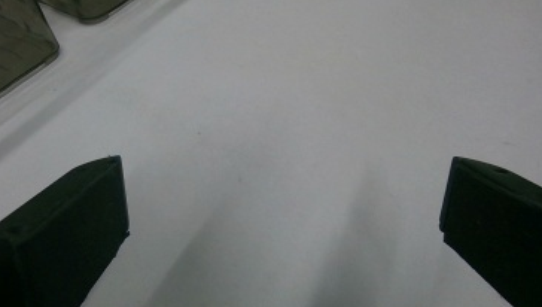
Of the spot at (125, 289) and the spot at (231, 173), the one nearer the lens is the spot at (125, 289).
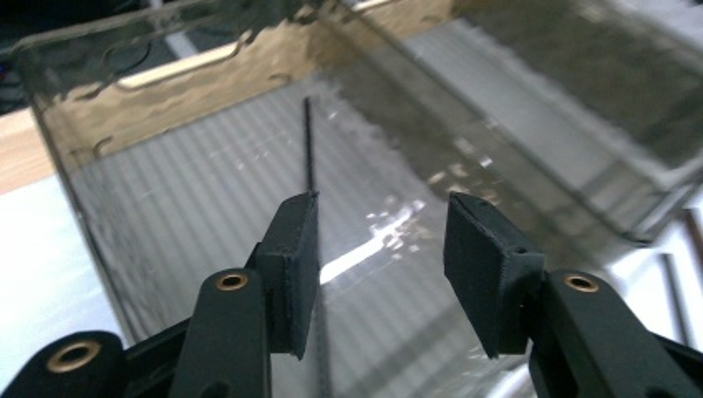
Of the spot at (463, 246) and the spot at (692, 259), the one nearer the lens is the spot at (463, 246).
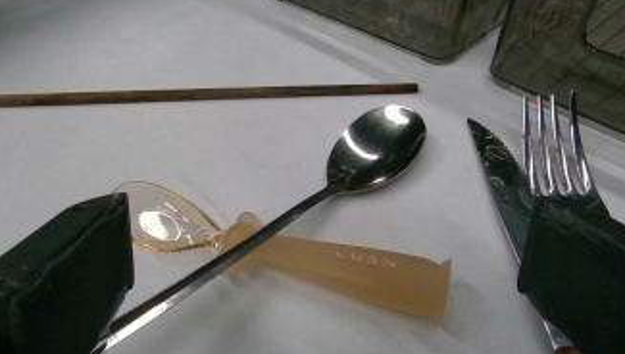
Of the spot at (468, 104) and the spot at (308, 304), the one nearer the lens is the spot at (308, 304).
